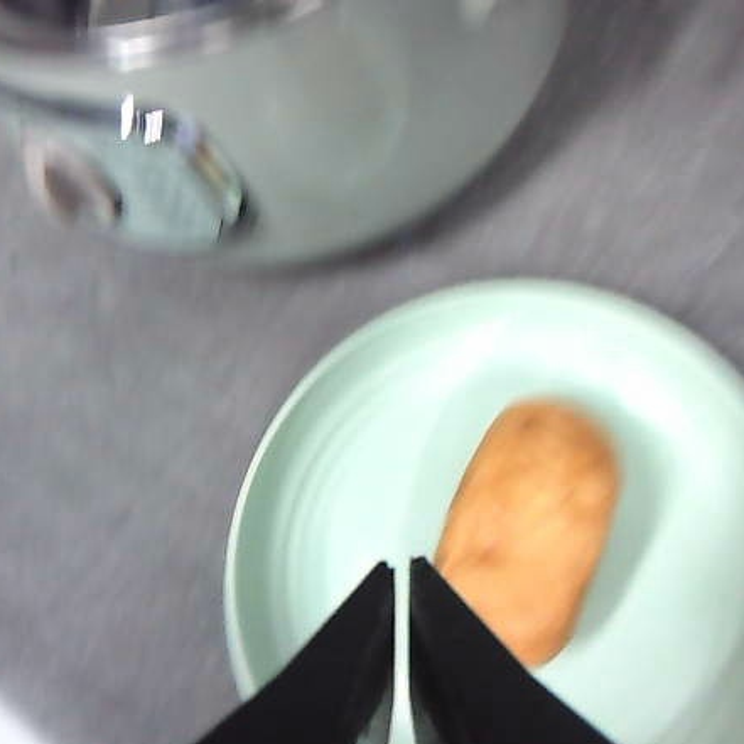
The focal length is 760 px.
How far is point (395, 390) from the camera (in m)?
0.31
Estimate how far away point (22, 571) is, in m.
0.33
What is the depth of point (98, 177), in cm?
26.4
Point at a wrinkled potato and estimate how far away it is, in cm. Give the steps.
Pixel: (537, 496)
Opposite edges: (452, 501), (600, 554)
Size in the image = sqrt((600 - 452)^2 + (554 - 501)^2) = 157 px
True size ≈ 4.9 cm
Depth = focal length * true size / size in the image = 760 * 4.9 / 157 = 23.7 cm
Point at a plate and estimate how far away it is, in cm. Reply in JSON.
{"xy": [685, 657], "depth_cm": 26.3}
